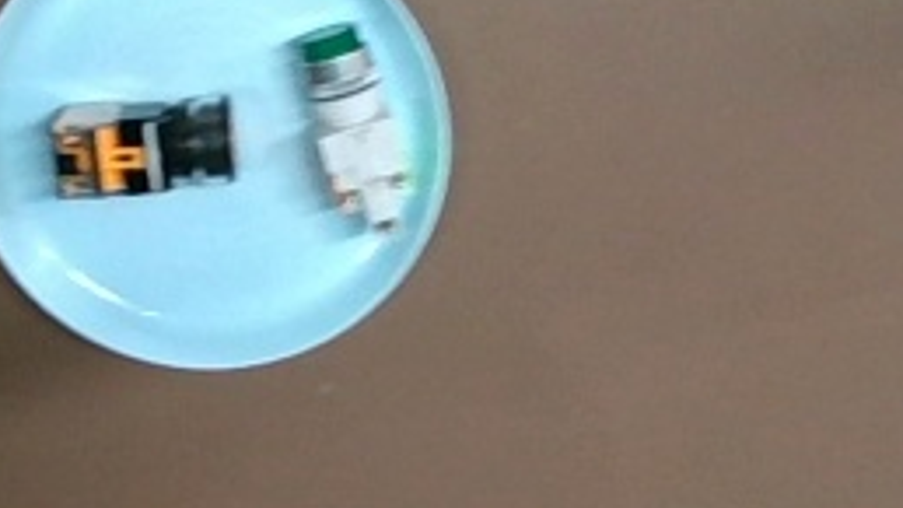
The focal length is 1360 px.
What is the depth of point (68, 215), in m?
0.541
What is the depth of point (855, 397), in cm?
60.1
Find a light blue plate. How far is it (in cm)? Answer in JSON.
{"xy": [169, 8], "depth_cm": 52.1}
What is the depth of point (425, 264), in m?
0.565
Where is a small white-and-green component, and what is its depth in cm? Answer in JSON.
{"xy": [355, 131], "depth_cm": 50.9}
